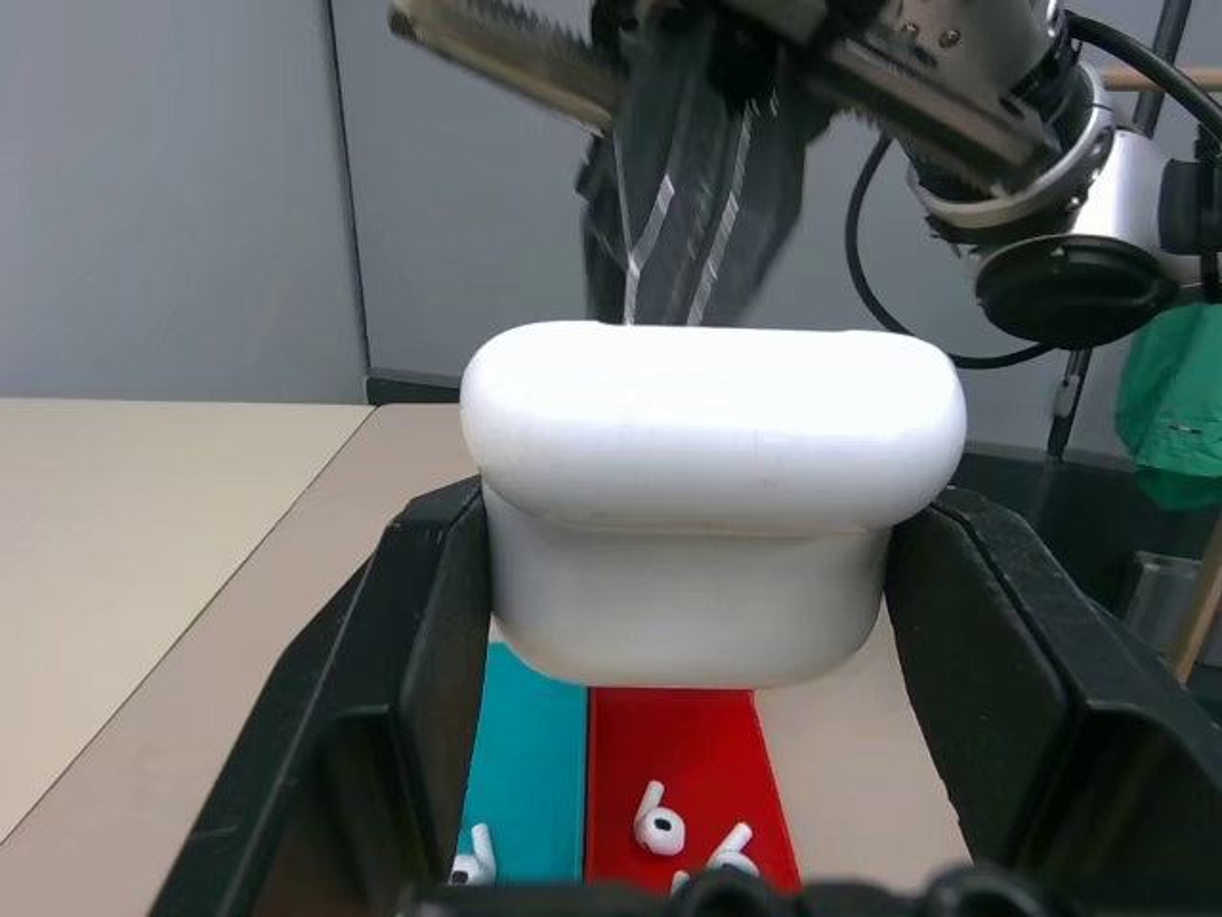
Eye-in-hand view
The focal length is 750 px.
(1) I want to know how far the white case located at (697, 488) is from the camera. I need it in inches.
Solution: Around 2.9 inches.
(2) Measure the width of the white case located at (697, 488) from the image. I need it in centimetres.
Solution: Maybe 4.7 centimetres.
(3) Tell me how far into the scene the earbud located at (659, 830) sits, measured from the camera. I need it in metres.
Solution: It's 0.272 metres away.
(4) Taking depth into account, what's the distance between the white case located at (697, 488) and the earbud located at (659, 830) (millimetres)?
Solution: Around 238 millimetres, point to point.
